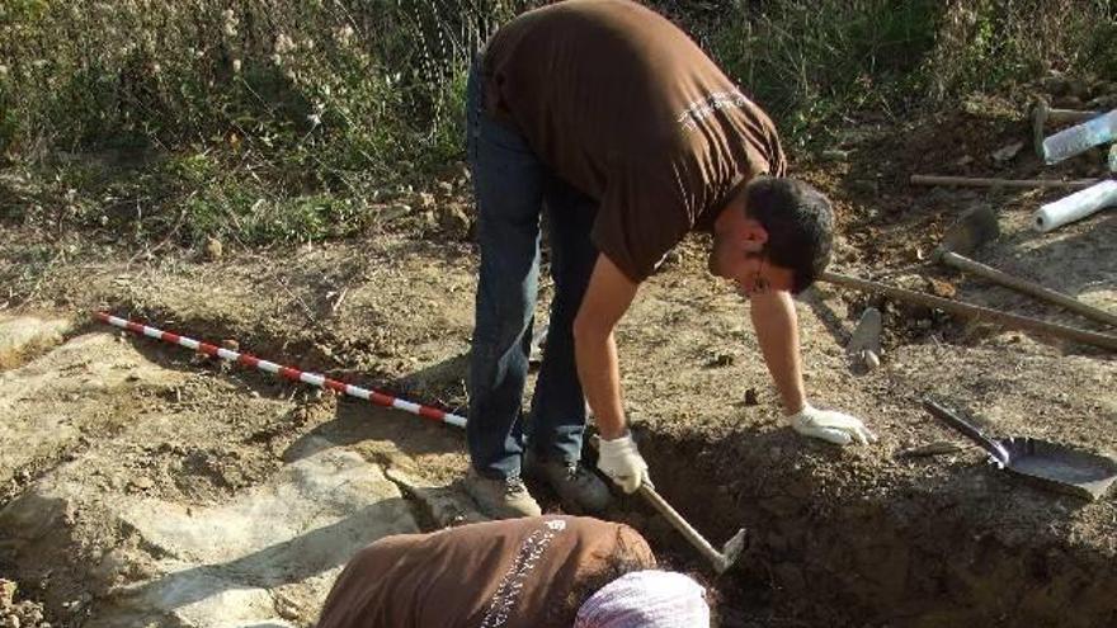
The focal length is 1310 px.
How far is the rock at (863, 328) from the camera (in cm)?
470.3
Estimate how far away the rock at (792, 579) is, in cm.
397.9
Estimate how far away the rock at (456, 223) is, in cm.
566.0
